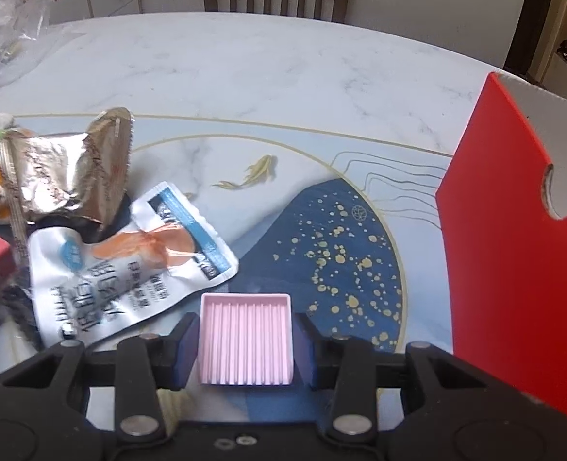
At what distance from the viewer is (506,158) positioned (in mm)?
157

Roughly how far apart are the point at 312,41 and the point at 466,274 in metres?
0.362

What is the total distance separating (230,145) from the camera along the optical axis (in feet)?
0.907

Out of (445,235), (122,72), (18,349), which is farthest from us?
(122,72)

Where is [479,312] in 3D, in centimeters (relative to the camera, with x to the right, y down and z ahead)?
(10.3, 4.1, 16.5)

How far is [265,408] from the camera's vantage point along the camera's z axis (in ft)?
0.519

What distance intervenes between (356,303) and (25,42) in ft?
2.032

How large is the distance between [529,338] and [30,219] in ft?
0.844

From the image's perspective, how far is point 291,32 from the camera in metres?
0.441

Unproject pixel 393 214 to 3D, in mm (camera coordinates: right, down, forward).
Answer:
(77, -11, 243)

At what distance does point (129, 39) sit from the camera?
42.1cm

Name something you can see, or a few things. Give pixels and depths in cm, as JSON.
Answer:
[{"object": "red box", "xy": [532, 245], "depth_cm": 12.8}, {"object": "shallow pink tray", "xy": [246, 337], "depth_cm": 14.7}]

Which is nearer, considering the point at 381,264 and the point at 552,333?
the point at 552,333

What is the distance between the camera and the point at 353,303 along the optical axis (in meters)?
0.199

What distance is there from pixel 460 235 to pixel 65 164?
243 millimetres

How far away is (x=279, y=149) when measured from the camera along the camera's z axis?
277mm

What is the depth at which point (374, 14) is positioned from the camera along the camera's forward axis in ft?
3.215

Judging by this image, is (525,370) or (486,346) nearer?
(525,370)
